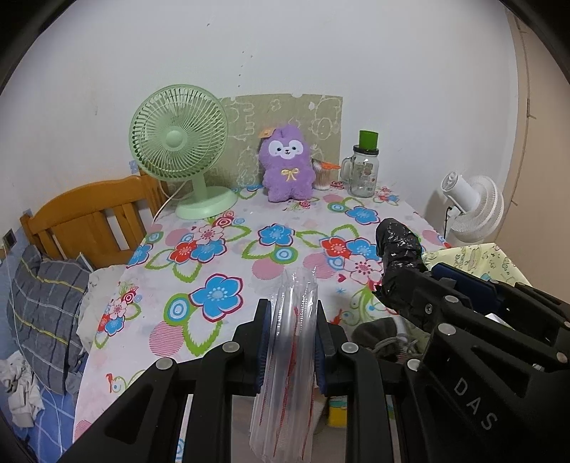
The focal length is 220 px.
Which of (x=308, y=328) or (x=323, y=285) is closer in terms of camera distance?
(x=308, y=328)

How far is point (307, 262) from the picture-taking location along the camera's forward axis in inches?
14.75

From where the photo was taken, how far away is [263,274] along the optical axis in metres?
0.354

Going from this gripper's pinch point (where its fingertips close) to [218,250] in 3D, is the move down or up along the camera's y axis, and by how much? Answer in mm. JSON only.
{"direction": "up", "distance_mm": 32}

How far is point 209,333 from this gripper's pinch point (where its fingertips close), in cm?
18.7

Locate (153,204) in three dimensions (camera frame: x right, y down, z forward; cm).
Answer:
(-43.1, -14.2, 60.3)

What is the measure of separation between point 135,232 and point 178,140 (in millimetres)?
483

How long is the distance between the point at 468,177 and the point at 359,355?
44.48 inches

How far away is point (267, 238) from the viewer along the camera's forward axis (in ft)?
1.427

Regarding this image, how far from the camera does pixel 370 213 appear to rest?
20.07 inches

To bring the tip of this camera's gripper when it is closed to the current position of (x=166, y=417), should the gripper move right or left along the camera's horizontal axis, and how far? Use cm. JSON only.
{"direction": "left", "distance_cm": 3.5}

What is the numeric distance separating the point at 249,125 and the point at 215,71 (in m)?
0.202

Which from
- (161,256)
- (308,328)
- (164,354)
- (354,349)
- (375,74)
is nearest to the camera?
(354,349)

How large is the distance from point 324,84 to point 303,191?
1.124ft

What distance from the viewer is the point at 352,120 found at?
0.580 meters

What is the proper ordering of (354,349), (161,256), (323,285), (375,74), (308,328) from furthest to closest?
(375,74) > (161,256) > (323,285) > (308,328) > (354,349)

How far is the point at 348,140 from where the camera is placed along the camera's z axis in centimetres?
61.9

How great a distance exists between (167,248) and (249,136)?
39.3 centimetres

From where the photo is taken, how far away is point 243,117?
1.775 feet

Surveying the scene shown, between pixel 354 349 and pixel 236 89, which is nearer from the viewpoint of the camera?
pixel 354 349

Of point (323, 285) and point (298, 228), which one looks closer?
point (323, 285)

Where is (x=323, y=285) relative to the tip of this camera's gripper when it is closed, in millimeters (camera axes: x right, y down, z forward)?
(56, 21, 201)

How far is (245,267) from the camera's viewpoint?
369 mm

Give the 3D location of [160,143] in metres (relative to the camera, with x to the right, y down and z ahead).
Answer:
(-0.249, -0.207, 0.343)

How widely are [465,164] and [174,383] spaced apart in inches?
44.86

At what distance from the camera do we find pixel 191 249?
41.1 centimetres

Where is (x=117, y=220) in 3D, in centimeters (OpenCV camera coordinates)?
(-62.7, -10.3, 62.6)
